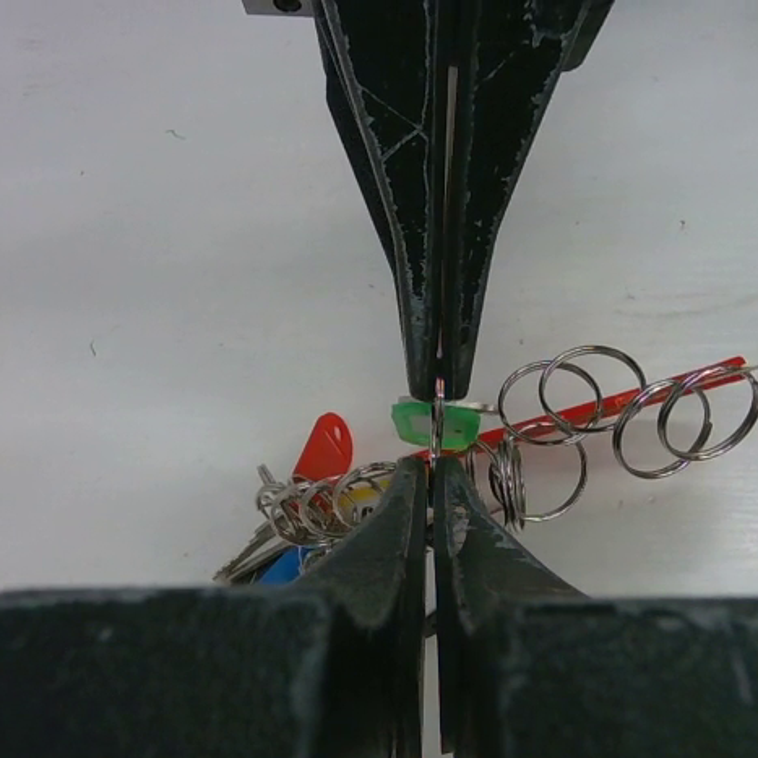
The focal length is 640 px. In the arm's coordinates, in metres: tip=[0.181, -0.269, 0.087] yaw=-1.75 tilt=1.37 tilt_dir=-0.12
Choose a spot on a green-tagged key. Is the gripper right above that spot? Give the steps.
Green-tagged key: pixel (411, 414)
Going straight down, the gripper lands at: (431, 470)
Gap right in the image ≈ 0.000 m
Gap up in the image ≈ 0.007 m
Image right, in the arm's axes = (cos(yaw), sin(yaw)) = (cos(-1.75), sin(-1.75)) = (-0.178, -0.984)
Image up, in the arm's axes = (-sin(yaw), cos(yaw)) = (0.984, -0.178)
Move = gap right · image right + gap up · image up = 0.000 · (-0.178, -0.984) + 0.007 · (0.984, -0.178) = (0.007, -0.001) m
New position = tip + move = (0.181, -0.269) + (0.007, -0.001) = (0.188, -0.270) m
Length of the move = √(0.007² + (-0.001)²) = 0.007 m
Lined up (within 0.02 m)? 0.007 < 0.02, so yes
